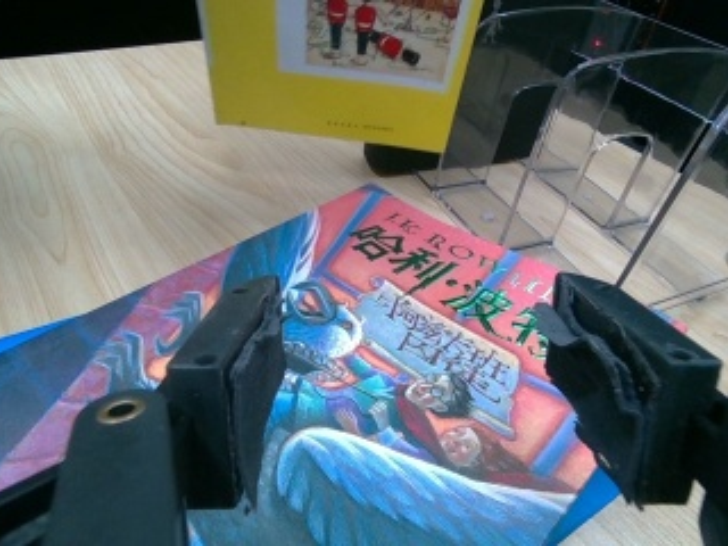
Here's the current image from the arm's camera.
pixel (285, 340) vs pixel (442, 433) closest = pixel (442, 433)
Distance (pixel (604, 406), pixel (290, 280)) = 152 mm
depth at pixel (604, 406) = 77 mm
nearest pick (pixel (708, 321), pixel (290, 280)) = pixel (290, 280)
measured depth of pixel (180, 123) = 406 mm
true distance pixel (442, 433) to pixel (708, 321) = 226 mm
